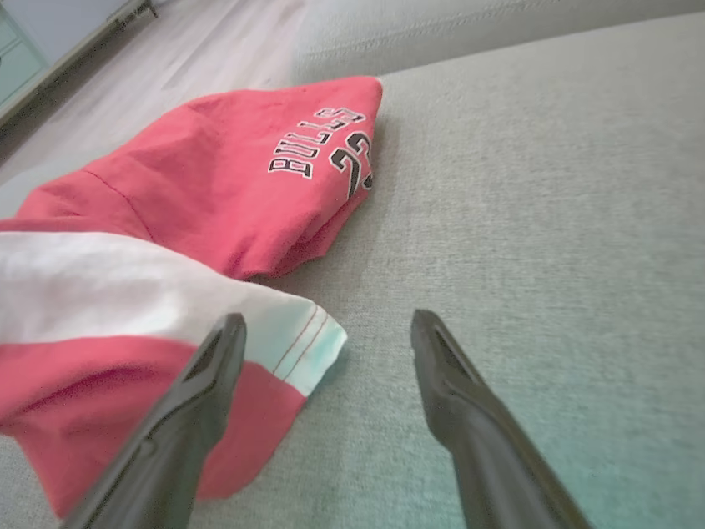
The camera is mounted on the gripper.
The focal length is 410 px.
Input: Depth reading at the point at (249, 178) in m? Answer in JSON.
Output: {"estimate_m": 0.195}
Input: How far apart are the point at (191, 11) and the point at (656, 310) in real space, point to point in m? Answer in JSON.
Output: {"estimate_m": 2.992}
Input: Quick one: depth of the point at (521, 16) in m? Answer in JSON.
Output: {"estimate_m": 0.452}
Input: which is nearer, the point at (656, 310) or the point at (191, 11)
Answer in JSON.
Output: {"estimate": "point at (656, 310)"}
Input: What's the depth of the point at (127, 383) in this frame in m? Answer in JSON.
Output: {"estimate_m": 0.117}
